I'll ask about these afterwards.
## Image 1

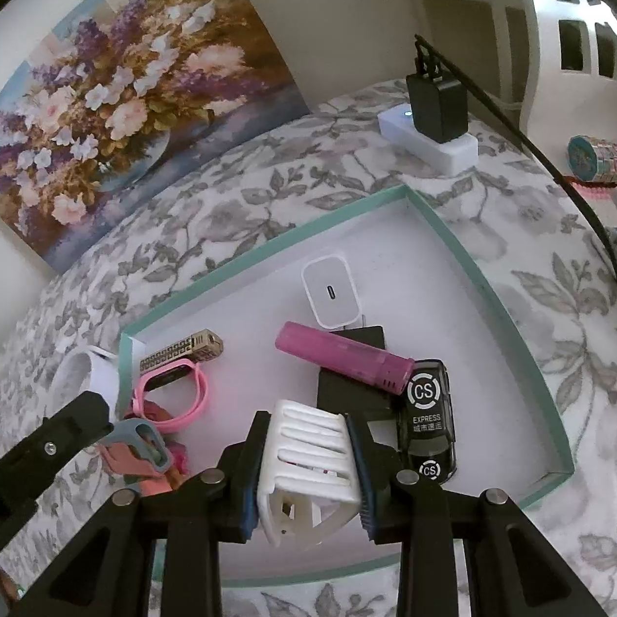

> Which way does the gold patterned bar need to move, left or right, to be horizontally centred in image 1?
right
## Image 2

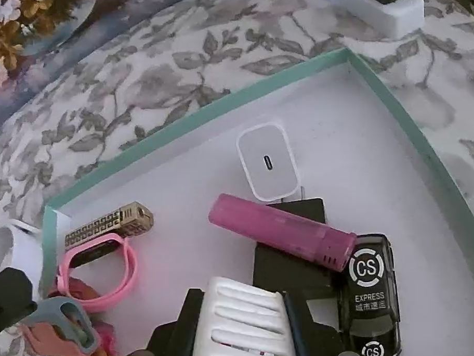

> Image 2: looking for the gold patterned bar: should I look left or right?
left
